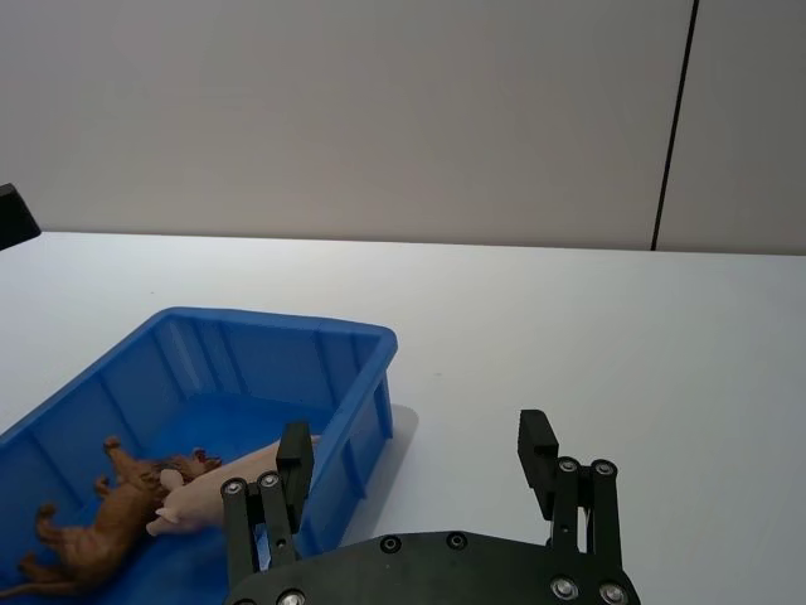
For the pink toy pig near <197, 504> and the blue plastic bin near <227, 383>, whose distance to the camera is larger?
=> The blue plastic bin
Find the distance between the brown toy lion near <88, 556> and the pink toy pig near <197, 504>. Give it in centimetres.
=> 6.4 cm
